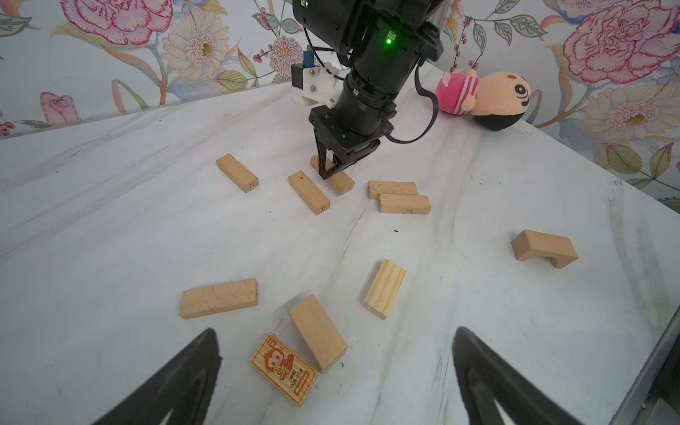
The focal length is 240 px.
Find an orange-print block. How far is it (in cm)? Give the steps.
Position in the image: (289, 372)
Opposite edges: (259, 347), (308, 390)
Span in pixels = √((308 - 259)² + (390 - 347)²) = 65 px
Real span ≈ 5.8 cm
Depth = focal length · real span / span in pixels = 240 · 5.8 / 65 = 21.4 cm
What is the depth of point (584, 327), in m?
0.279
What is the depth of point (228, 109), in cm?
49.1
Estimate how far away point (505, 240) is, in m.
0.346
